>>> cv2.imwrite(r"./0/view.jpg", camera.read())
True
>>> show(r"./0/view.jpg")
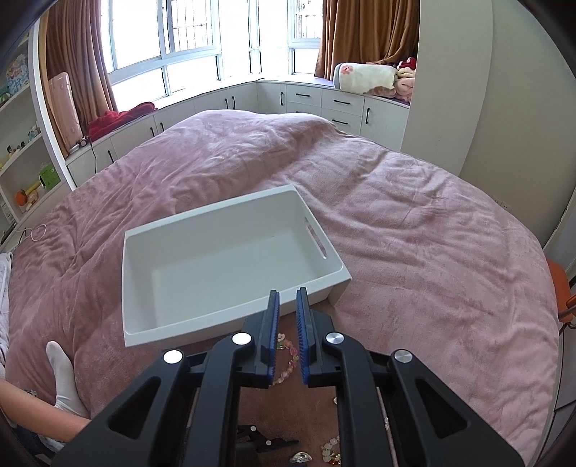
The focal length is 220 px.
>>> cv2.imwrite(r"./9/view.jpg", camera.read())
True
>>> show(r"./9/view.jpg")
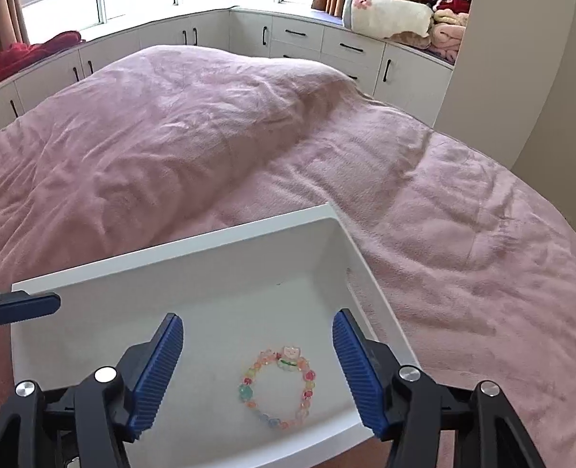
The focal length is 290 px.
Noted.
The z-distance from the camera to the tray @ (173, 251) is 20.5cm.
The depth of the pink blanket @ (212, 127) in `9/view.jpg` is 41.3cm.
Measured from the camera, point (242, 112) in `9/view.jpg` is 44.8cm away.
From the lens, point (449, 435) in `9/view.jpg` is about 22.3cm away.
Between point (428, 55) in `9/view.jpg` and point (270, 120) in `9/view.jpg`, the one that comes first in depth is point (270, 120) in `9/view.jpg`.
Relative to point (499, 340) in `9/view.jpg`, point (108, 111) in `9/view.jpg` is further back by 25.3cm.
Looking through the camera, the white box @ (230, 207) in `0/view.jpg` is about 32.5cm away.
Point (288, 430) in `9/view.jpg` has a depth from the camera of 22.6cm.
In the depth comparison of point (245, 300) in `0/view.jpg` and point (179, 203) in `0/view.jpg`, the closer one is point (245, 300) in `0/view.jpg`.
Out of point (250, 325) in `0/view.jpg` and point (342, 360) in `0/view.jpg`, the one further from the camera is point (250, 325) in `0/view.jpg`.
